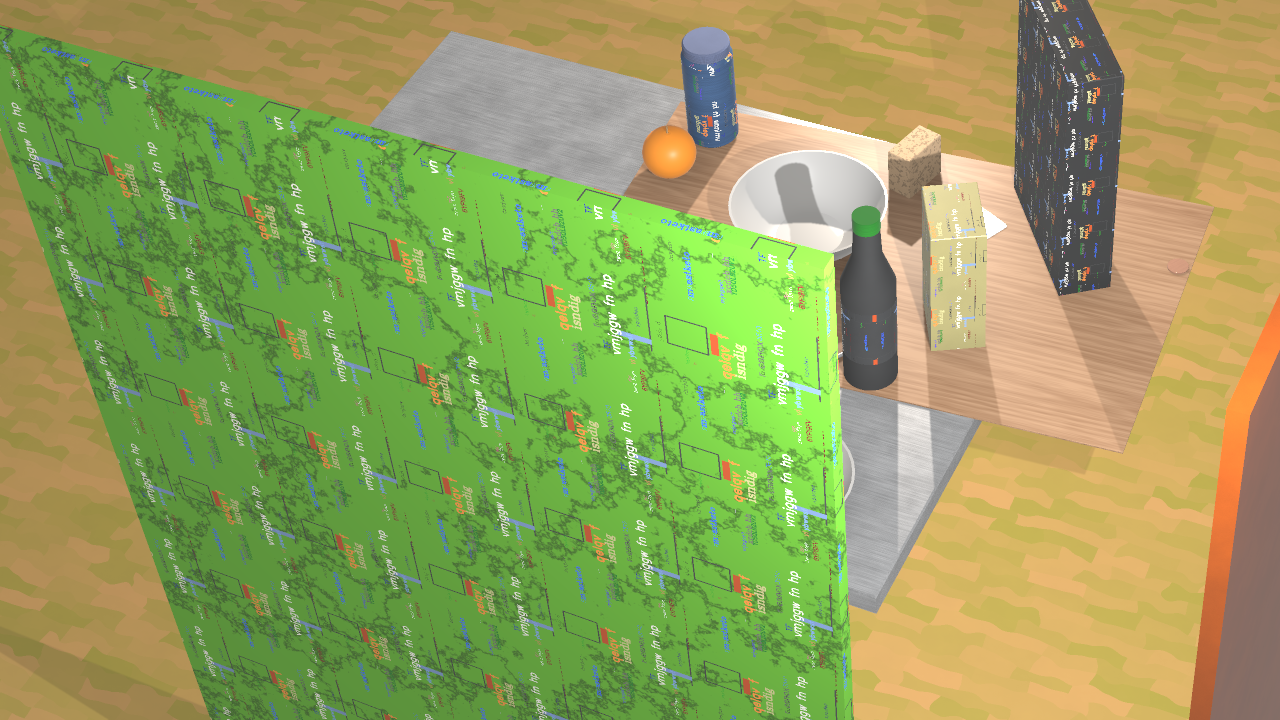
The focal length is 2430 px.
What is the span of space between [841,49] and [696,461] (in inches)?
84.17

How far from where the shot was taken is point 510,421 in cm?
235.5

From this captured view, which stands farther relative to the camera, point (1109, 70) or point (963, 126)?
point (963, 126)

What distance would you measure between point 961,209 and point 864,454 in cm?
28.2

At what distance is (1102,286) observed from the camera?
8.953 ft

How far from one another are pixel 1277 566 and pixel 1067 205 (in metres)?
0.453

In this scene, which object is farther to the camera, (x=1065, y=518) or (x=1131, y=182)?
(x=1131, y=182)

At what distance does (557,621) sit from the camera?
101.00 inches

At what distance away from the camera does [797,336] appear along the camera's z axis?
6.788ft

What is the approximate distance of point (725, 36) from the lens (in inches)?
113.34

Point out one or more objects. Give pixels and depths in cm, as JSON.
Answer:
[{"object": "jar", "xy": [709, 87], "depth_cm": 288.8}, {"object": "coin", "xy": [1178, 266], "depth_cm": 274.3}]

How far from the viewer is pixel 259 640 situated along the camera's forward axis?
291.3cm

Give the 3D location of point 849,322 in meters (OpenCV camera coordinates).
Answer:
(0.224, -0.040, 2.591)

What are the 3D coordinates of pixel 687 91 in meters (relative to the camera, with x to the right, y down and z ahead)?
(0.057, -0.322, 2.910)

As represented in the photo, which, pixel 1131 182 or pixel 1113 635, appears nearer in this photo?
pixel 1113 635

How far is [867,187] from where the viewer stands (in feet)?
9.287

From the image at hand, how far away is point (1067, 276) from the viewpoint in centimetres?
270.9

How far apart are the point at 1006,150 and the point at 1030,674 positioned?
1.087 metres
